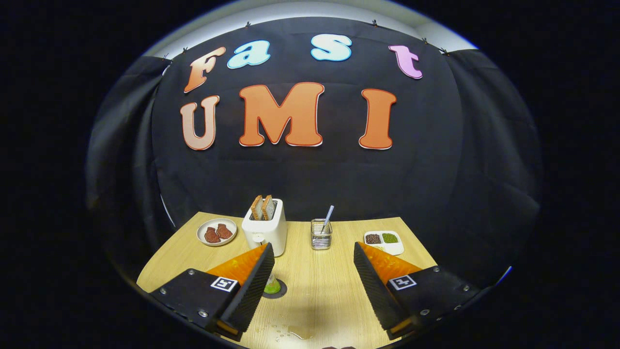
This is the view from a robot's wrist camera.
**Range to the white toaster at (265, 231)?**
421 mm

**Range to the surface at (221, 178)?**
687 mm

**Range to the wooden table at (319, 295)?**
318 mm

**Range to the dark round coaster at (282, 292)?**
325 mm

